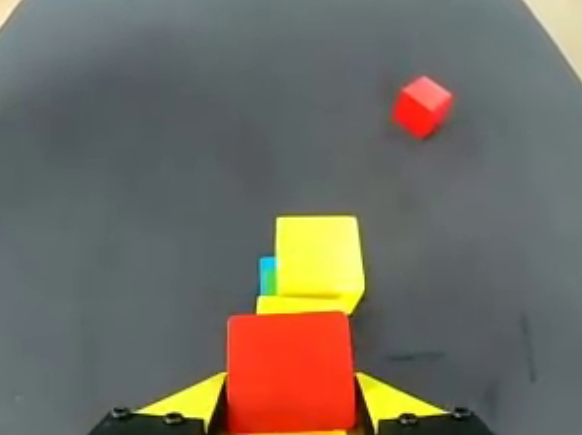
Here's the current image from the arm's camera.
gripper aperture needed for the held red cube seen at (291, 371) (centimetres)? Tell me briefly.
I'd put it at 3.3cm.
